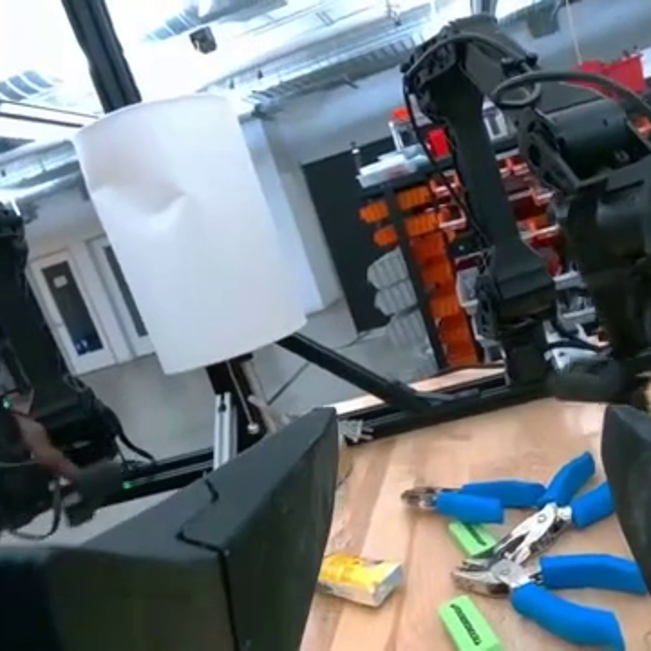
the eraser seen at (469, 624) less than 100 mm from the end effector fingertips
no
